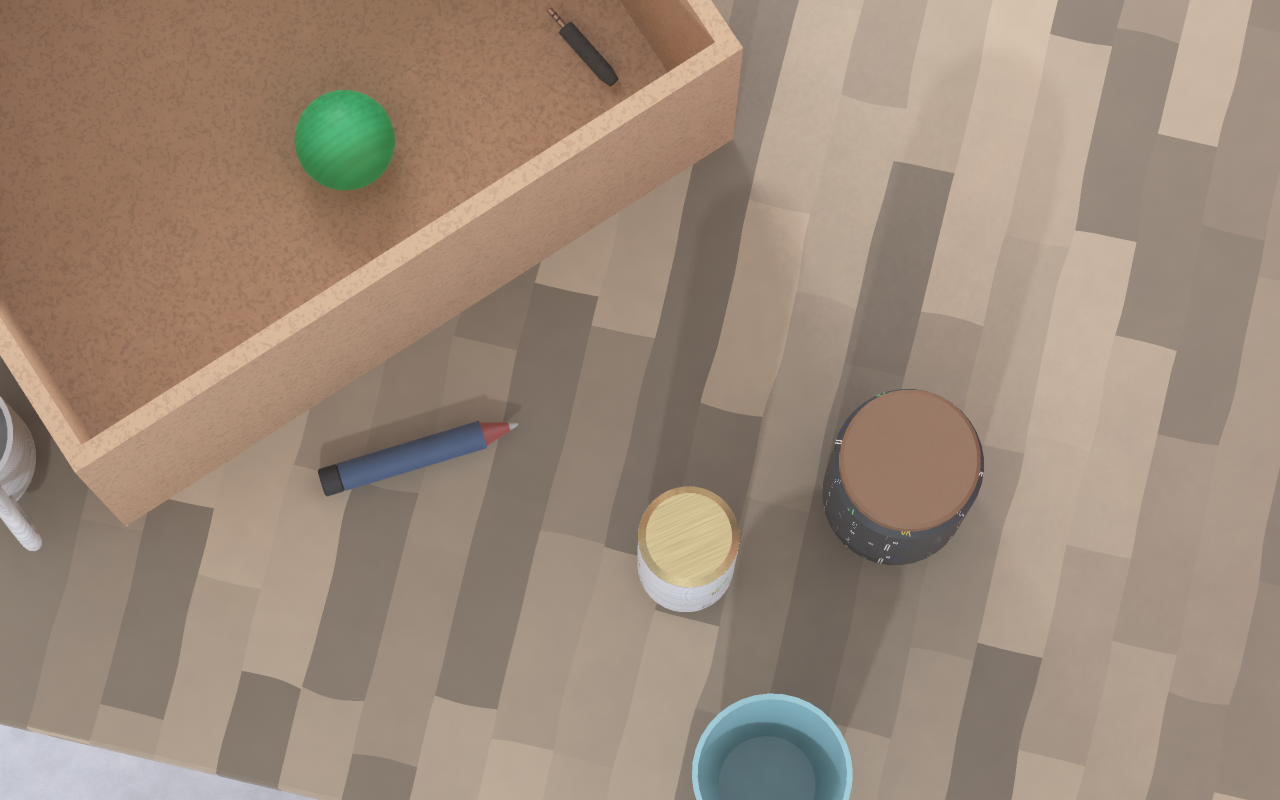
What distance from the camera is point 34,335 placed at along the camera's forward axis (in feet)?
7.90

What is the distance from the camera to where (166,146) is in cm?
242.6

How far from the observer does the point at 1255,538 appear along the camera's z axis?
2.40m

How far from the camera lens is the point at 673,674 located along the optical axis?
2385mm

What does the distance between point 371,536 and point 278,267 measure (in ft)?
0.52

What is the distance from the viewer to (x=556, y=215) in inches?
91.45

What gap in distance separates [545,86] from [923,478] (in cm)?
34.3

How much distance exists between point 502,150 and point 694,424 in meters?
0.19

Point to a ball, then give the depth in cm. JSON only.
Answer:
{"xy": [344, 140], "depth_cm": 237.1}

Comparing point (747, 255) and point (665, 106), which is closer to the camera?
point (665, 106)

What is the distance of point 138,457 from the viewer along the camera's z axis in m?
2.24

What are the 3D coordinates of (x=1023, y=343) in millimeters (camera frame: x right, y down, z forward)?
(213, -31, 2413)

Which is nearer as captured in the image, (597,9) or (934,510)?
(934,510)

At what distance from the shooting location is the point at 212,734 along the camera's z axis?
2.38 m

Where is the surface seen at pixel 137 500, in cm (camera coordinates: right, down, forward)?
(-27.1, 5.4, 234.7)

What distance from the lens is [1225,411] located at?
2.41 meters

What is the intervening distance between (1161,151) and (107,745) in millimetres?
670

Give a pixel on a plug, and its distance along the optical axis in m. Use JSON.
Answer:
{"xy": [585, 50], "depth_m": 2.425}
